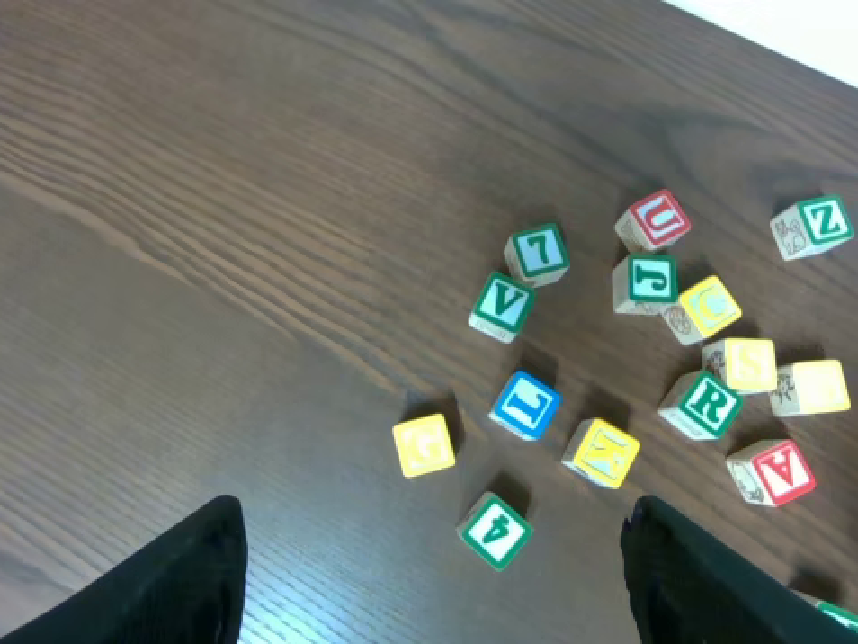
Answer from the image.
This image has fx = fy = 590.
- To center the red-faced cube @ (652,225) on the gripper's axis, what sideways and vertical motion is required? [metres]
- 0.138 metres right, 0.032 metres down
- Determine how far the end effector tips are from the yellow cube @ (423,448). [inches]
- 9.4 inches
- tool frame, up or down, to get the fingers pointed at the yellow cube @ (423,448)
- down
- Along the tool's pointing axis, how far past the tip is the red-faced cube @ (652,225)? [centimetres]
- 28.2 centimetres
